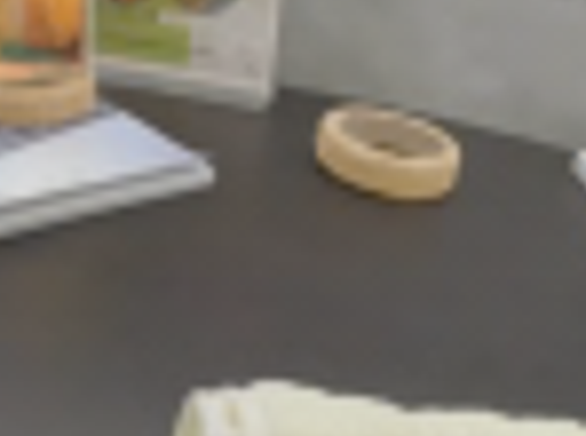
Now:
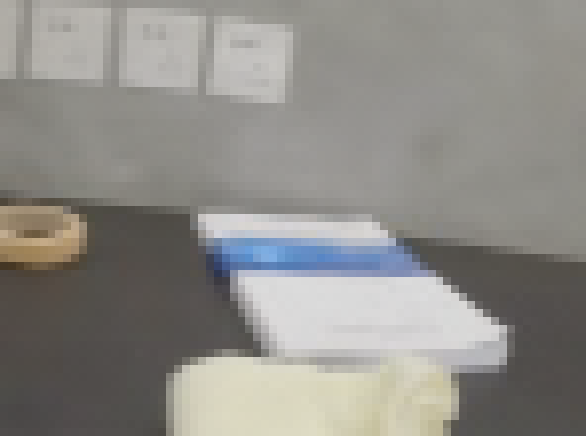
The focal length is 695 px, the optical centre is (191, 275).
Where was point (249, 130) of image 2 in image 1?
out of view
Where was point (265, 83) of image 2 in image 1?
out of view
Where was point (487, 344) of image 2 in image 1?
out of view
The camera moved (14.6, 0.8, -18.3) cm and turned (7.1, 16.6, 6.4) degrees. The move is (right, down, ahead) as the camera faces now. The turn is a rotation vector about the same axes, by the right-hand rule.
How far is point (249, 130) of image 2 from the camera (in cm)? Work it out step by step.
Same point in image 1: out of view, so can't triangulate
Depth ≈ 78.9 cm
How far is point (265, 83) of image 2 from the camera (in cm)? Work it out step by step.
Same point in image 1: out of view, so can't triangulate
Depth ≈ 76.7 cm
